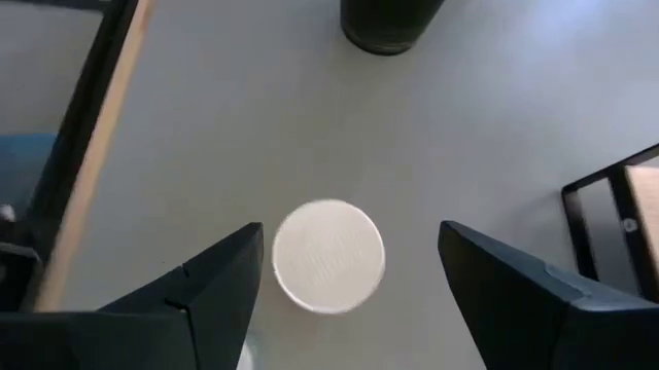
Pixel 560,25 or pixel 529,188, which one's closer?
When pixel 529,188 and pixel 560,25 are compared by distance to the camera, the closer is pixel 529,188.
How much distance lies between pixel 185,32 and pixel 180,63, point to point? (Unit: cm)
The distance separating pixel 185,32 and pixel 180,63 is roughly 3 centimeters.
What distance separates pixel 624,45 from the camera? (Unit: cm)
In camera coordinates, pixel 624,45 has a depth of 28 centimeters.
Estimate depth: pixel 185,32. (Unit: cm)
Measured from the camera, pixel 185,32 is 24 centimeters away.
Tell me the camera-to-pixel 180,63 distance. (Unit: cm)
The distance from the camera to pixel 180,63 is 23 centimeters.
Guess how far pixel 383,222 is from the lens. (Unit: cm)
Pixel 383,222 is at a depth of 21 centimeters.
